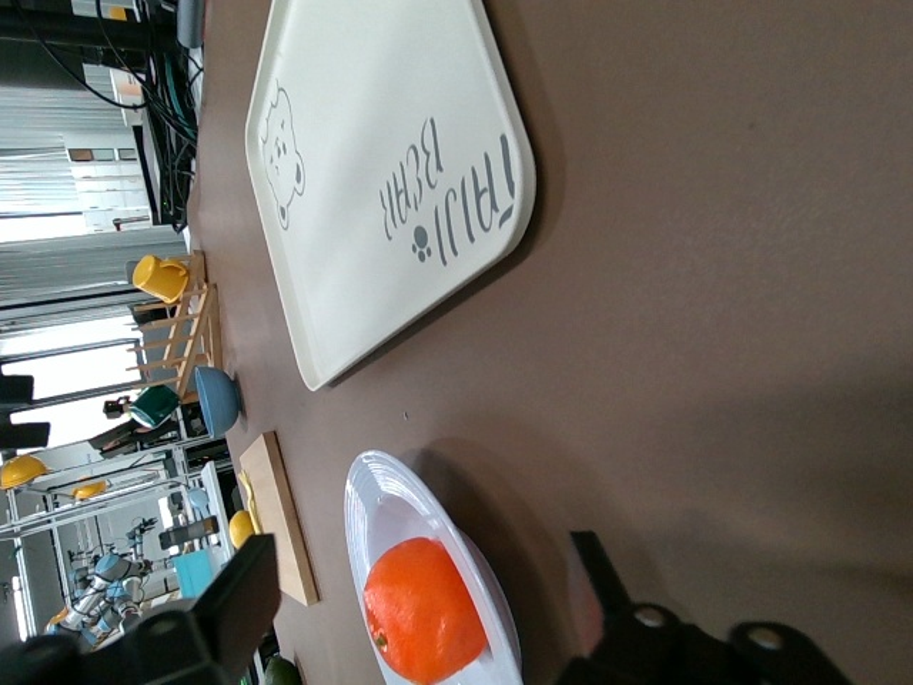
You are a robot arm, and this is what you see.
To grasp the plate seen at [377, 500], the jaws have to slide left.
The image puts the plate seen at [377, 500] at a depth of 360 millimeters.
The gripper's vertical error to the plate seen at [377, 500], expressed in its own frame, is 64 millimeters down.
